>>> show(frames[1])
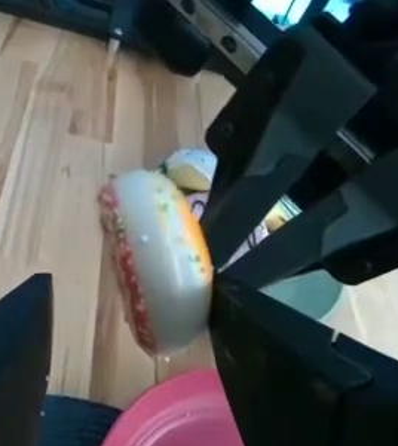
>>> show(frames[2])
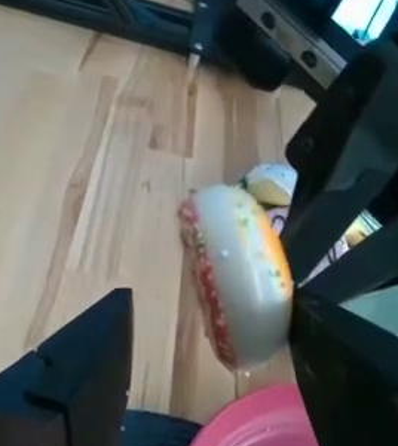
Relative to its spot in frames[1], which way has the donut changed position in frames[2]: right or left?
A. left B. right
B
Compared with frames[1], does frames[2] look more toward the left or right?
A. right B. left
B
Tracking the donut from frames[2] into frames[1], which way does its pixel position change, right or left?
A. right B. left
B
